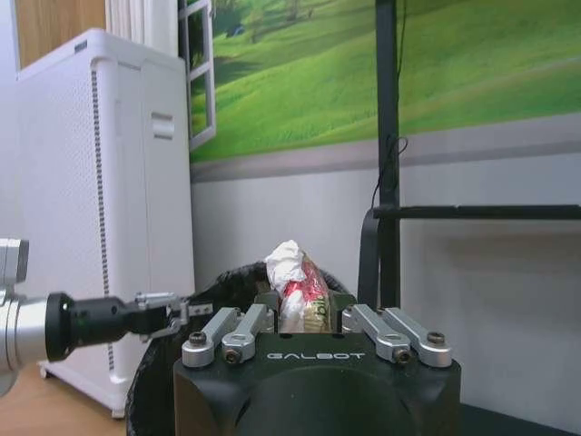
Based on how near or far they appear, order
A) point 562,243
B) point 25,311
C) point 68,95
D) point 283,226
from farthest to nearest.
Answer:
1. point 283,226
2. point 68,95
3. point 562,243
4. point 25,311

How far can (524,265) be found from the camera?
829 millimetres

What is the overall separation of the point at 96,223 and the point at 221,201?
53.7cm

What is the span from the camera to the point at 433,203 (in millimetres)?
943

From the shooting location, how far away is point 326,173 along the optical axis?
1126 millimetres

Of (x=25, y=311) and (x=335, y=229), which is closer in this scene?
(x=25, y=311)

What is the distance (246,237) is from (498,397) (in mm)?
908

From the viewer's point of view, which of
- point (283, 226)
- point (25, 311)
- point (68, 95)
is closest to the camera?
point (25, 311)

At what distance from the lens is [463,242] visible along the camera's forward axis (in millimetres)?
903

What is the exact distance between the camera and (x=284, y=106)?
47.33 inches

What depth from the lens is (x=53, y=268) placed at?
3.719 feet

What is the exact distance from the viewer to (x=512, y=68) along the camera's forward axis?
0.816 m

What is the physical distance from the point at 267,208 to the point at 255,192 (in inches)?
3.15

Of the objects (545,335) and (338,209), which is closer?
(545,335)

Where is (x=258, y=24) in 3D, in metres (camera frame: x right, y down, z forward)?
(-0.097, -0.689, 1.244)

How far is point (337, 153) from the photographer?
3.598 ft

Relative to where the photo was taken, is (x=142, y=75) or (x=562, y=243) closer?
(x=562, y=243)

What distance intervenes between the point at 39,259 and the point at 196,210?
578mm

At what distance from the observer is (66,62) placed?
3.208 ft

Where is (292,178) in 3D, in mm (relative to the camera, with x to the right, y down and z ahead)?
(23, -143, 1203)

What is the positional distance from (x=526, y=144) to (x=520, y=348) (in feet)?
1.580

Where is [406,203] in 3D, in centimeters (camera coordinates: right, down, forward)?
(32.7, -4.6, 96.8)

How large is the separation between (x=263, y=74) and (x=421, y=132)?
597 millimetres
